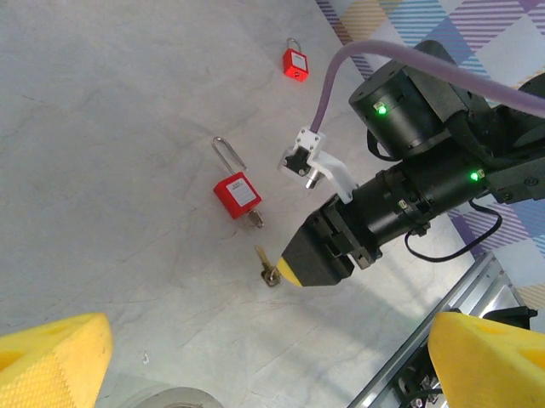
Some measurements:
Along the approach vector, what's the offset from the TCP to the white label at <239, 189>, in cm? -> About 29.8 centimetres along the axis.
lateral offset of the white label at <239, 189> from the gripper fingers, in cm? -> Looks like 3.3 centimetres left.
How far is the brass key at <271, 275> displaced sideways from the gripper fingers, in cm? -> Approximately 0.4 centimetres right.
find the forward offset of the brass key at <271, 275> from the fingertips along the gripper's pointing direction
In cm, please. -> Roughly 24.9 centimetres ahead of the tips.
